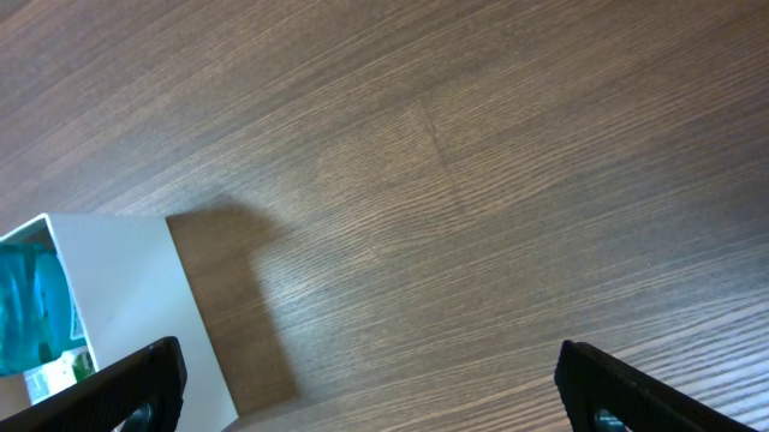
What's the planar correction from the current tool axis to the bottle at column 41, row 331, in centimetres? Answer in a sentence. It's 20.3 centimetres to the left and 8.8 centimetres down in the gripper's frame.
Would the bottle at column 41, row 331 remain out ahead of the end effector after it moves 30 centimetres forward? nope
